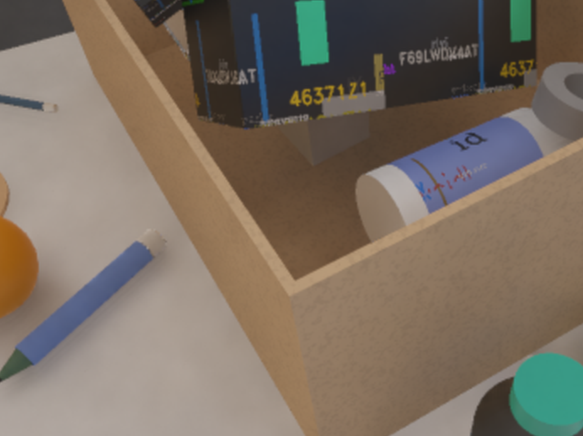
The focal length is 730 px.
Input: Which is the closer of the two, the marker at <83, 305> or point <508, 93>?
Output: Closer: the marker at <83, 305>
Input: How much farther from the viewer is the box at <358, 42> than point <543, 404>? Report lengths in inches. Round it.
Output: I'd say 6 inches.
Input: how far the marker at <83, 305> from the box at <358, 42>
Report lengths in inches. Round it.
Output: 9 inches
Input: So how far away from us is point <305, 191> in this picture? Report lengths in inches. Round it.
Output: About 20 inches.
Input: Need to know the nearer one: point <122, 265> or point <492, 263>.
Output: That would be point <492, 263>.
Input: Tell me how far into the scene point <470, 189> sits, measured from the camera. Report lengths in inches. Round it.
Output: It's about 16 inches away.
Input: If you stretched a string from point <543, 404> straight to point <122, 265>, how long would it be? Report lengths in inches. Round it.
Output: Best guess: 12 inches.
Input: How far do you reckon point <21, 283> is from point <305, 191>? Report lengths in inches. Round it.
Output: I'd say 8 inches.
